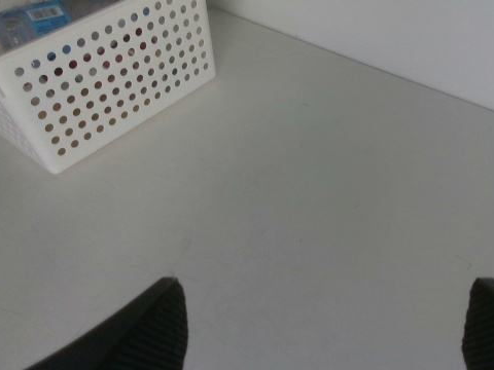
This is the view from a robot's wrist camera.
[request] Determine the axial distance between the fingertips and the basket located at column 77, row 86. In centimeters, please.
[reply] That'd be 36.4 centimeters.
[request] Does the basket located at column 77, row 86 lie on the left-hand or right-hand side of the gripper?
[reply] Left for the basket located at column 77, row 86.
